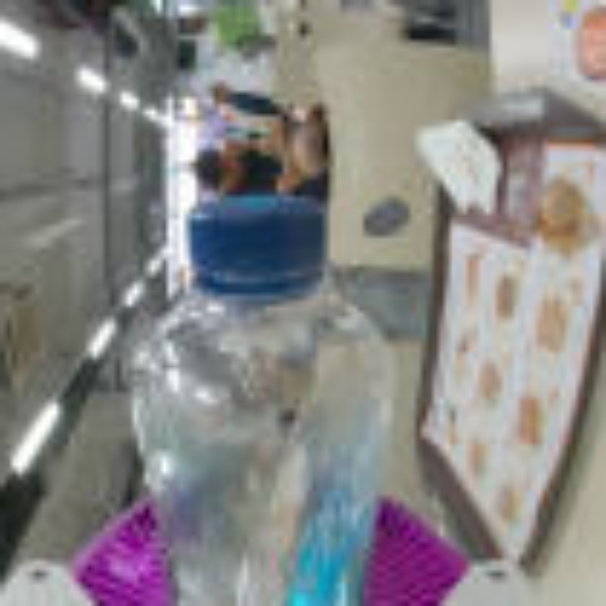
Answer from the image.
true distance the patterned paper mat at pixel [516, 326] to the spot at pixel [72, 129]: 7.4 m
true distance the spot at pixel [556, 297] to the spot at pixel [72, 158]: 7.4 m
true distance the spot at pixel [14, 152] to the spot at pixel [2, 124]: 0.4 m
true distance the spot at pixel [129, 147] to the spot at pixel [470, 429]: 8.2 m
distance camera to the spot at pixel [129, 147]: 7.6 m
estimated depth of the patterned paper mat at pixel [516, 326]: 0.4 m
lens-to-spot at pixel [72, 158] distance: 6.5 m
